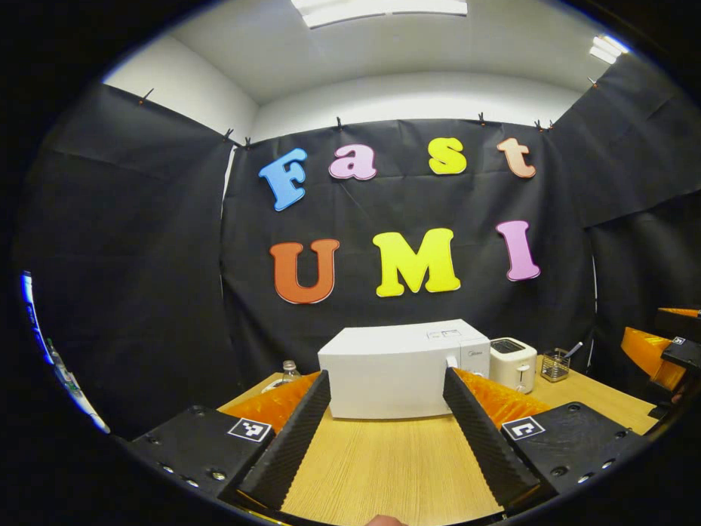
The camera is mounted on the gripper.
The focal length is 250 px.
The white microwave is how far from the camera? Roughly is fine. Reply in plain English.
From where the picture was taken, the white microwave is about 18 inches away.
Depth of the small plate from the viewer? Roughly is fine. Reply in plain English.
This image doesn't seem to have a small plate in it.
